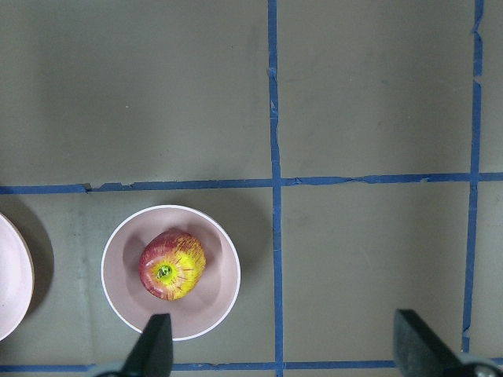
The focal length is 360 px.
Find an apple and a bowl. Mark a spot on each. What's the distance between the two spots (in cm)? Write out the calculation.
Apple: at (171, 265), depth ≈ 39.1 cm
Bowl: at (196, 313), depth ≈ 42.2 cm
Gap across the image ≈ 6.7 cm
Depth gap = 42.2 − 39.1 = 3.1 cm
Distance = √(gap across the image² + depth gap²) = √(6.7² + 3.1²) = 7.4 cm
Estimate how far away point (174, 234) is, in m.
0.422
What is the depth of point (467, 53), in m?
0.413
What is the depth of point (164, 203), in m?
0.444
